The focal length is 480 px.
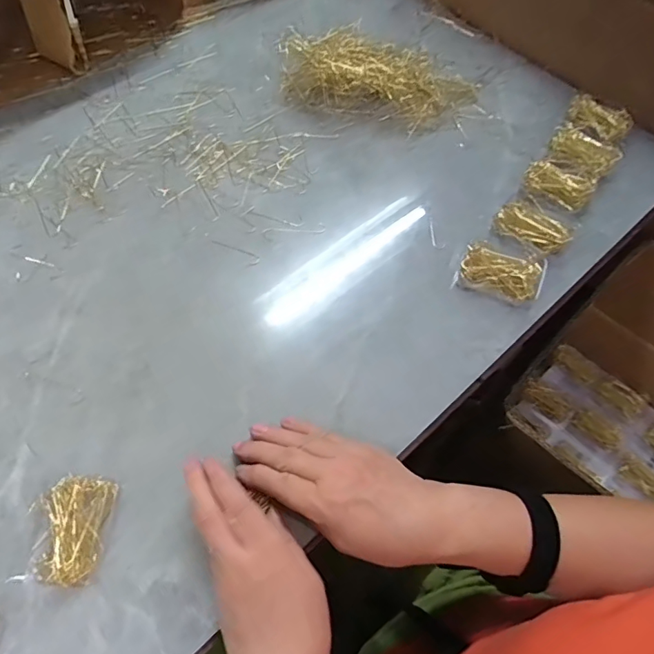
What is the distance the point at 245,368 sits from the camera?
0.421 metres

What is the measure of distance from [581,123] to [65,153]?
60.6cm

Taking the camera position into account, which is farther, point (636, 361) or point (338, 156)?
point (636, 361)

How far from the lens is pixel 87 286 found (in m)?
0.457

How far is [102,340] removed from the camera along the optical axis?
16.98 inches

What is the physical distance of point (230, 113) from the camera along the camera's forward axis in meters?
0.591

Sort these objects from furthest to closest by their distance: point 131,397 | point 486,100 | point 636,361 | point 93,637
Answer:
1. point 636,361
2. point 486,100
3. point 131,397
4. point 93,637

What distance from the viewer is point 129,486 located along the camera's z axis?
37.4 cm

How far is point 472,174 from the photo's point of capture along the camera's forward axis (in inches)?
22.45

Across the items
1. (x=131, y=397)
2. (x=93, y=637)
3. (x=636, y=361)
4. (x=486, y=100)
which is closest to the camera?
(x=93, y=637)

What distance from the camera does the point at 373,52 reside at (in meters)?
0.589

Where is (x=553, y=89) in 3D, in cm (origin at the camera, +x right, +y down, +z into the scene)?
(29.2, -30.7, 62.2)

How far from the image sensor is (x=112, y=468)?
379 millimetres

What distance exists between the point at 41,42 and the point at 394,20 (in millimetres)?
481

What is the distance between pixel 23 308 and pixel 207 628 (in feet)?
1.048

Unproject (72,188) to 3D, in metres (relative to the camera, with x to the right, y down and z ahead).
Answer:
(-0.272, -0.148, 0.516)

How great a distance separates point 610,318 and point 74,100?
80.7cm

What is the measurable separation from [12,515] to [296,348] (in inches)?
9.87

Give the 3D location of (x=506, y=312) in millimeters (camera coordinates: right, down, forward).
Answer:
(173, -14, 462)

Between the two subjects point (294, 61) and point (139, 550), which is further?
point (294, 61)

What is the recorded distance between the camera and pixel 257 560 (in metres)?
0.304

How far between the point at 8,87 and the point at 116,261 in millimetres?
313

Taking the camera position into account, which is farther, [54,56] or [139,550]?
[54,56]
